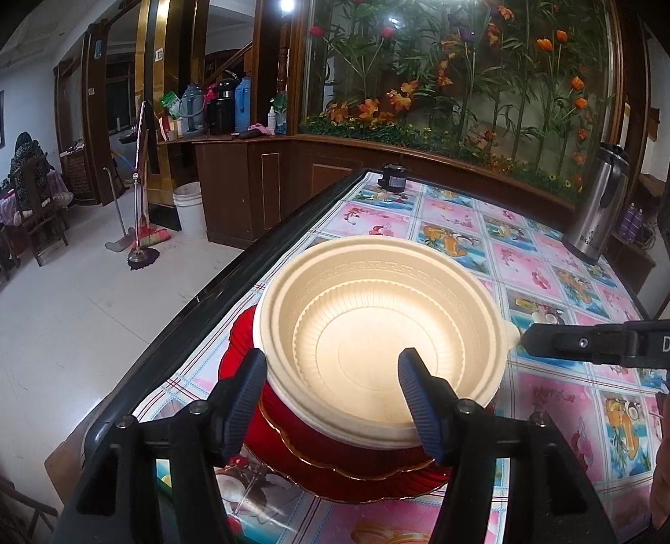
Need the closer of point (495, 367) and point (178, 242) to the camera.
Point (495, 367).

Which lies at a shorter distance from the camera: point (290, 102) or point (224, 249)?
Point (290, 102).

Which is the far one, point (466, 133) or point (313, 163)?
Point (313, 163).

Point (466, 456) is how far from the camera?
About 0.05 metres.

